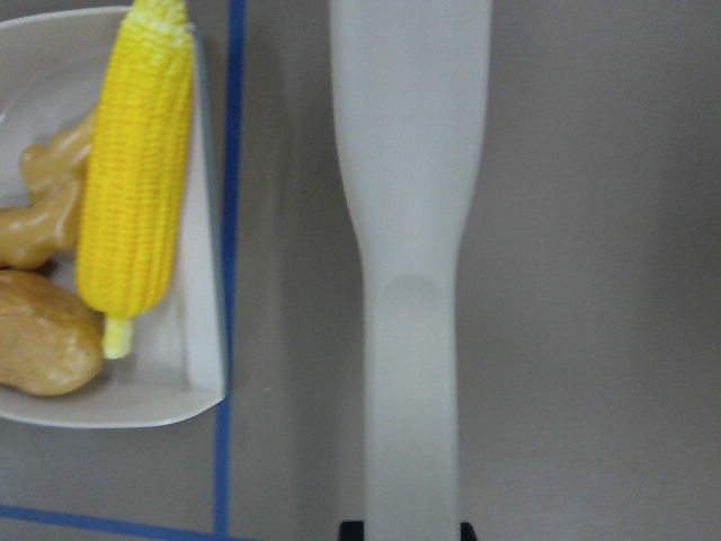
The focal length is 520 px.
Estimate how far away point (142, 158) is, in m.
0.274
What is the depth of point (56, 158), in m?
0.294
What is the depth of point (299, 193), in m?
0.306
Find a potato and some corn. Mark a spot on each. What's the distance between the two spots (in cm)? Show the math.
Potato: pixel (51, 352), depth ≈ 29.7 cm
Corn: pixel (139, 154), depth ≈ 27.3 cm
Difference in the image plane ≈ 12.3 cm
Depth difference = 29.7 - 27.3 = 2.4 cm
Distance = √(difference in the image plane² + depth difference²) = √(12.3² + 2.4²) = 12.5 cm
